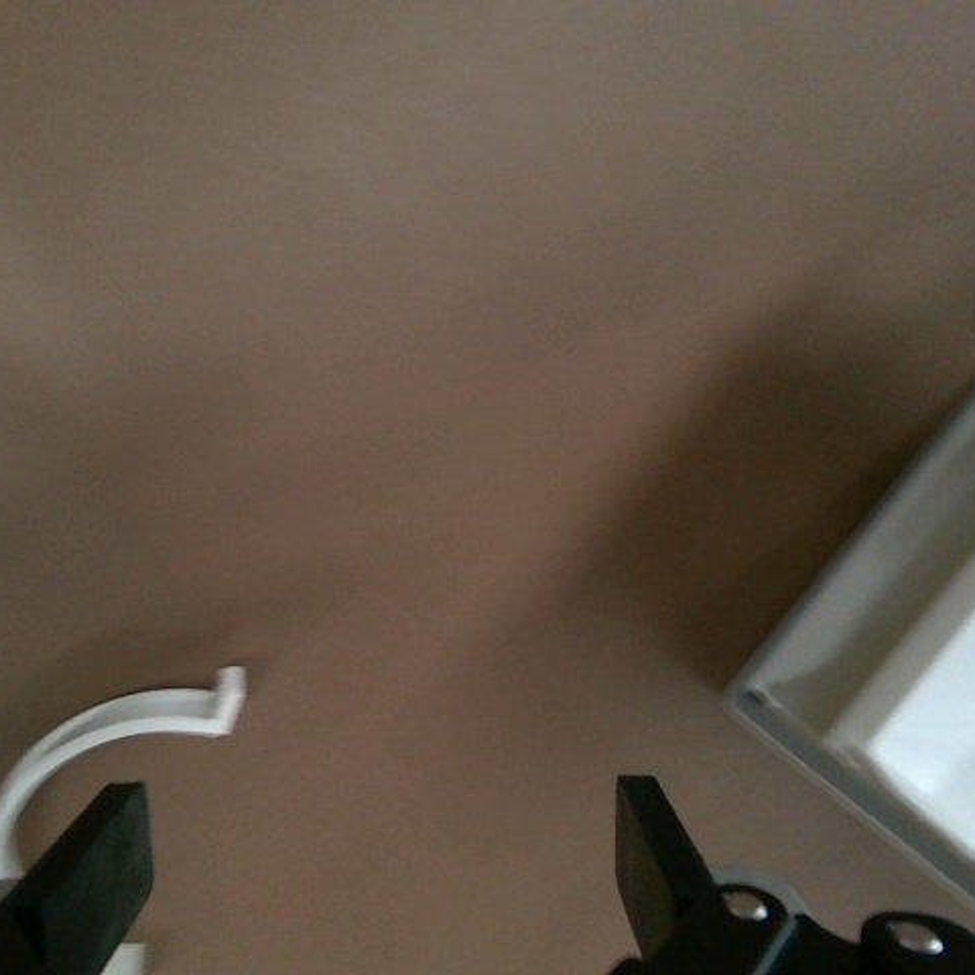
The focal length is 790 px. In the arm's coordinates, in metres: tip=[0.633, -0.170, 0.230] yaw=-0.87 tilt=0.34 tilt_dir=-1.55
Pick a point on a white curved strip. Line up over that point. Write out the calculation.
White curved strip: at (153, 711)
Where the gripper would land: (285, 488)
Gap right in the image ≈ -0.073 m
Gap up in the image ≈ -0.102 m
Image right, in the arm's axes = (cos(yaw), sin(yaw)) = (cos(-0.87), sin(-0.87)) = (0.645, -0.764)
Image up, in the arm's axes = (-sin(yaw), cos(yaw)) = (0.764, 0.645)
Move = gap right × image right + gap up × image up = -0.073 × (0.645, -0.764) + (-0.102) × (0.764, 0.645) = (-0.125, -0.010) m
Goal = tip + move = (0.633, -0.170) + (-0.125, -0.010) = (0.508, -0.180) m
Distance to move = √((-0.125)² + (-0.010)²) = 0.125 m
Lined up to begin with (within 0.02 m)? 0.125 ≥ 0.02, so no
